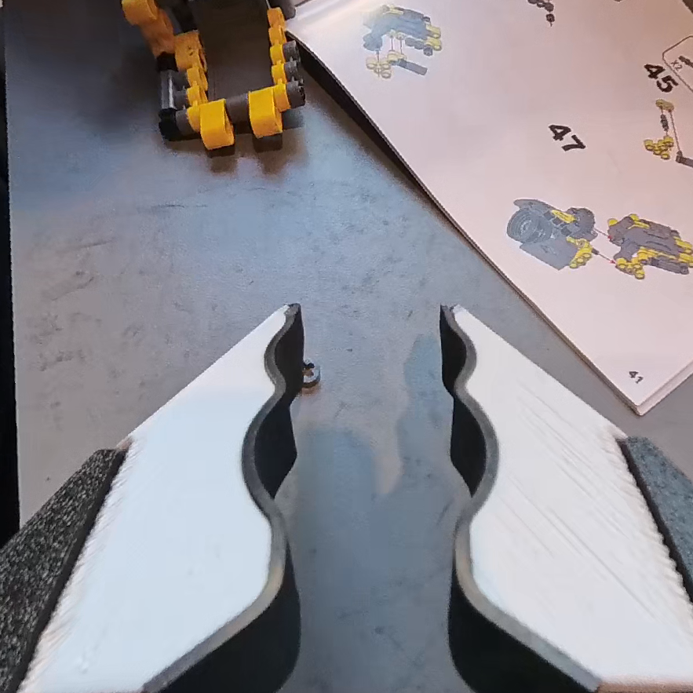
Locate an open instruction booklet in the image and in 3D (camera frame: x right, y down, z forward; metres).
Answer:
(563, 115), at (0.073, -0.076, 0.211)

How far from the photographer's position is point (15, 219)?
197 mm

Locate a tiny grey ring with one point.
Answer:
(310, 373)

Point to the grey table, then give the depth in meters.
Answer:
(155, 279), 0.189 meters

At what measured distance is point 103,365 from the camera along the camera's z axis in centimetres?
17.7

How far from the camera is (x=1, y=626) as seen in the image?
6.9 centimetres

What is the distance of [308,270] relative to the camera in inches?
7.47

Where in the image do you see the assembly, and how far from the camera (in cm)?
(220, 50), 22.6 cm

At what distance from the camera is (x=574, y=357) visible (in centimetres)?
17.7
